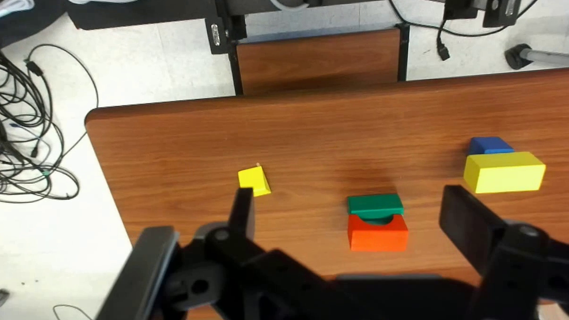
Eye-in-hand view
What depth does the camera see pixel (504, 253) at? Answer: 3.8 in
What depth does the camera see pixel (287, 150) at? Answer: 15.5 in
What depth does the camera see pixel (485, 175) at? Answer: 13.3 in
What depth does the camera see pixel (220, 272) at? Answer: 4.4 in
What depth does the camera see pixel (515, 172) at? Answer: 13.2 in
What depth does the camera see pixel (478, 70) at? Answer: 40.4 in
